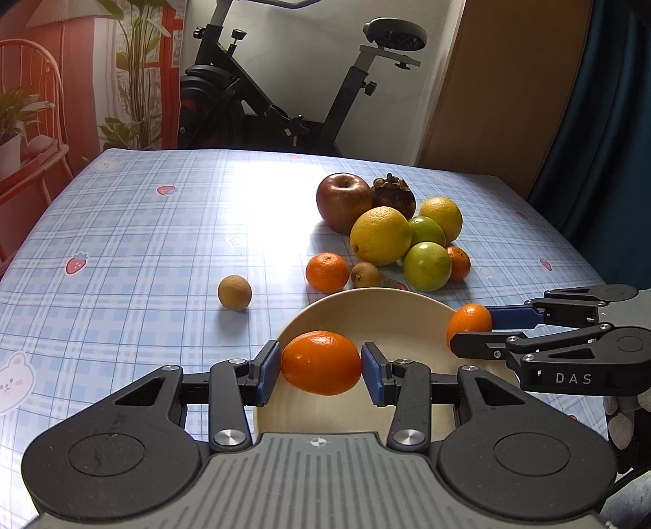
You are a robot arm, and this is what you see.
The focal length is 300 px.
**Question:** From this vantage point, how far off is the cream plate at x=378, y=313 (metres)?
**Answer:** About 0.24 metres.

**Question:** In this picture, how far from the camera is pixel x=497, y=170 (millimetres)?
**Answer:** 640 millimetres, roughly.

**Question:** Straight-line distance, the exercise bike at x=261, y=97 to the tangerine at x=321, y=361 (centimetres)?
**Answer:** 108 centimetres or so.

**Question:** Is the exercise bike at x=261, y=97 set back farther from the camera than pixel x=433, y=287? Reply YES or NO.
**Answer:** YES

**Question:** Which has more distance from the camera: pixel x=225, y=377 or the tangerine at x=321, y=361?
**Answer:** The tangerine at x=321, y=361 is further.

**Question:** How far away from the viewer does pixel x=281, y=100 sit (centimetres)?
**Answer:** The depth is 119 centimetres.

